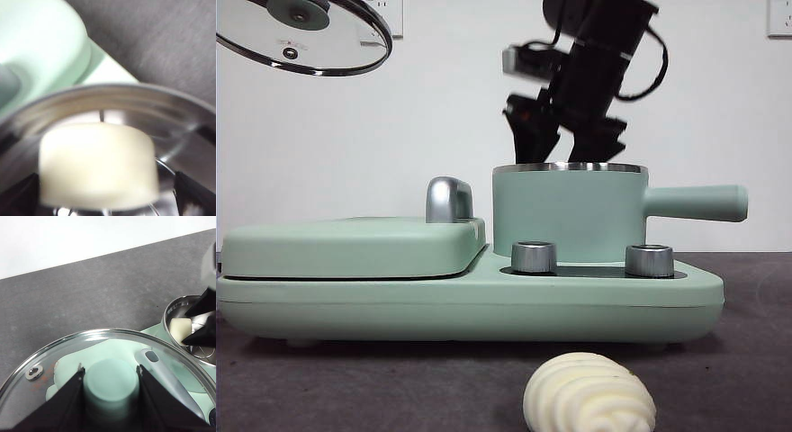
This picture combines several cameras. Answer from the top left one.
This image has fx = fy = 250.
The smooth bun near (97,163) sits 19 mm from the gripper's fingertips.
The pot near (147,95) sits 46 mm from the gripper's fingertips.
